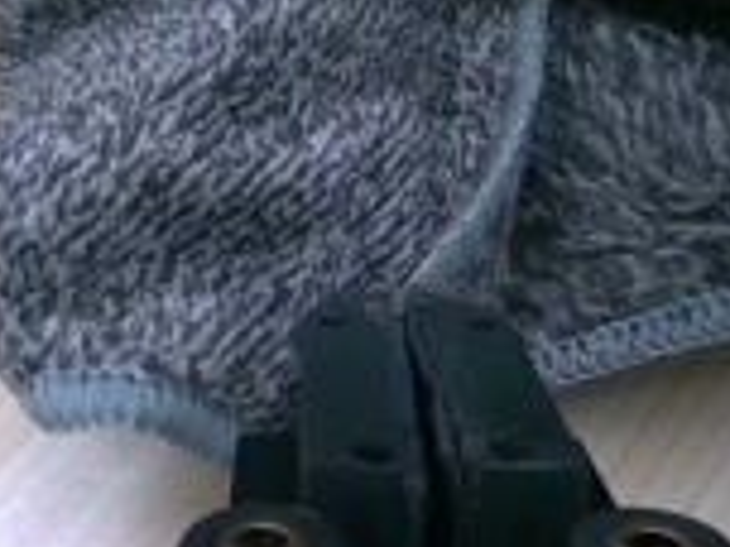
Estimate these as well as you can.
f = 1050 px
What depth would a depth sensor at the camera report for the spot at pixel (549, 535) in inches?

Roughly 3.0 inches from the viewpoint.

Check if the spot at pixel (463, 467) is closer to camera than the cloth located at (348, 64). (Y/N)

Y

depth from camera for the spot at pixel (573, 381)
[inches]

The camera is 4.4 inches from the spot at pixel (573, 381).

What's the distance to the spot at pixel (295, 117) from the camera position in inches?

It's 4.1 inches away.

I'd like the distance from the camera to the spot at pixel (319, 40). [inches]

Roughly 4.5 inches from the viewpoint.

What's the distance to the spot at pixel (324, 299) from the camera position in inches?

Close to 4.2 inches.

